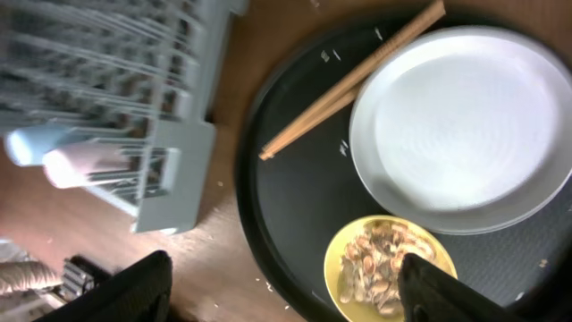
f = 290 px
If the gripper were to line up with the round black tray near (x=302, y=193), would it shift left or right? Right.
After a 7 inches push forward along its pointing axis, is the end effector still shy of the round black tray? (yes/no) Yes.
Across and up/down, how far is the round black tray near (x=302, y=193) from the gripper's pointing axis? Right by 0.9 inches and down by 4.5 inches.
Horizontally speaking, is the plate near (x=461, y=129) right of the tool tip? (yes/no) Yes.
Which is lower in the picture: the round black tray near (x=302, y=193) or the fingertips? The fingertips.
